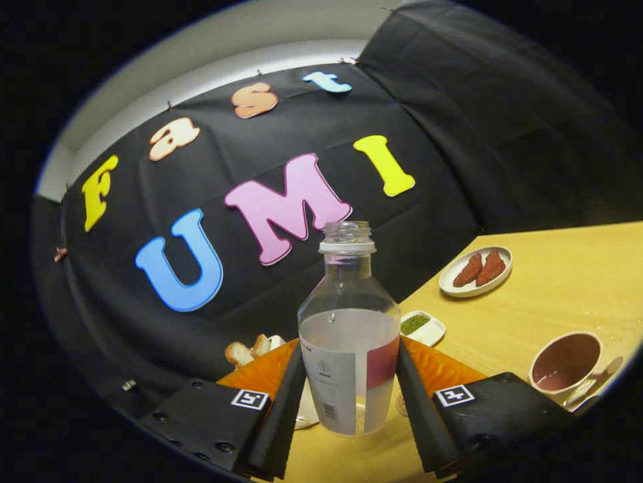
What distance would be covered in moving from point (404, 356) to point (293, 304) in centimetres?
57.4

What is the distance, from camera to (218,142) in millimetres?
713

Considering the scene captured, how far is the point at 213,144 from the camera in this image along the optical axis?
70.8 cm

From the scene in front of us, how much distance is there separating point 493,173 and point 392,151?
0.505 metres

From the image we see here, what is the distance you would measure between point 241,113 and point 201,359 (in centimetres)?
109.5

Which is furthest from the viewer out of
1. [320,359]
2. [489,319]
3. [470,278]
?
[470,278]

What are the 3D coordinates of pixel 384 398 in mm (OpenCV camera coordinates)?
(37, 121, 106)

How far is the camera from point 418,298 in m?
0.555

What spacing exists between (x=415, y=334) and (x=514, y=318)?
21.3cm

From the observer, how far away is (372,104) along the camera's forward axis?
35.68 inches

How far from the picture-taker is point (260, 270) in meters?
0.647

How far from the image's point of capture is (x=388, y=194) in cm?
80.0

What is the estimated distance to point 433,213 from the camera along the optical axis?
0.832m

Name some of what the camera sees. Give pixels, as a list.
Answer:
- brown cup [564,365]
- bench [561,289]
- clear plastic uncapped bottle [349,335]

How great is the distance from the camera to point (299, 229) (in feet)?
2.285

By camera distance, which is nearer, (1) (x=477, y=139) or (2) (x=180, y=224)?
(2) (x=180, y=224)

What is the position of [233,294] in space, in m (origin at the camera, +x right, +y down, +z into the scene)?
(-0.272, 0.180, 0.614)

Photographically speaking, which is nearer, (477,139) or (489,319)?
(489,319)
